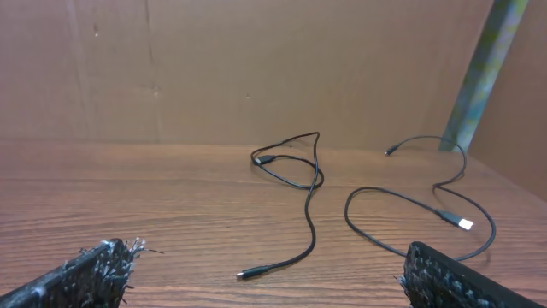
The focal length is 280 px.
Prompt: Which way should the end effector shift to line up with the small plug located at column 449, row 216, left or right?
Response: Right

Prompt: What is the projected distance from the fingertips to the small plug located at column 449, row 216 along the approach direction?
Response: 275 millimeters

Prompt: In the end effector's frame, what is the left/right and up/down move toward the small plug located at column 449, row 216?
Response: Right 273 millimeters / down 195 millimeters

